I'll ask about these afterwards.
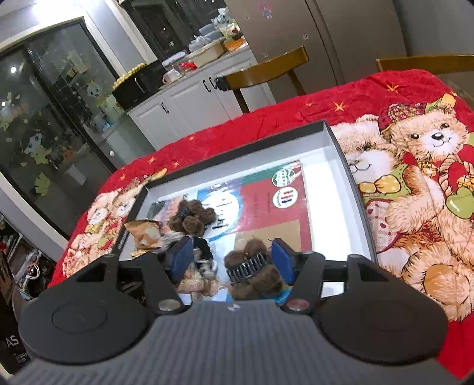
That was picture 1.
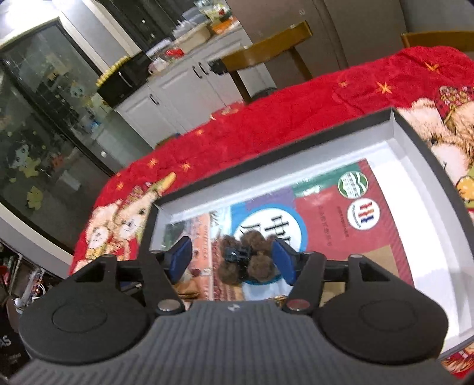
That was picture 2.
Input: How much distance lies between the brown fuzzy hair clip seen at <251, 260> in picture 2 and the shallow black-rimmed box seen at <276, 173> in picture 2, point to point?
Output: The Euclidean distance from the brown fuzzy hair clip seen at <251, 260> in picture 2 to the shallow black-rimmed box seen at <276, 173> in picture 2 measures 104 mm.
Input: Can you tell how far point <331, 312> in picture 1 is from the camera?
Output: The distance between the lens and point <331, 312> in picture 1 is 49 mm.
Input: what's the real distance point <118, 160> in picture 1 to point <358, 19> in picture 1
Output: In the real scene, point <118, 160> in picture 1 and point <358, 19> in picture 1 are separated by 2177 mm, point to point.
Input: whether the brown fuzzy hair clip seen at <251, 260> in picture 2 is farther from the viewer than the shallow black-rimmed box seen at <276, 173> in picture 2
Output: Nope.
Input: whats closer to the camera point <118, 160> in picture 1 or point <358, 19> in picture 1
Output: Between point <118, 160> in picture 1 and point <358, 19> in picture 1, the one closer to the camera is point <358, 19> in picture 1.
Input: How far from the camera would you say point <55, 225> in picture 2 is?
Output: The depth of point <55, 225> in picture 2 is 1149 mm.
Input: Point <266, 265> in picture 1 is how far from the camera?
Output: The camera sees point <266, 265> in picture 1 at a depth of 165 mm.
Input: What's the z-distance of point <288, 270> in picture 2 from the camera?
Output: In camera coordinates, point <288, 270> in picture 2 has a depth of 101 mm.
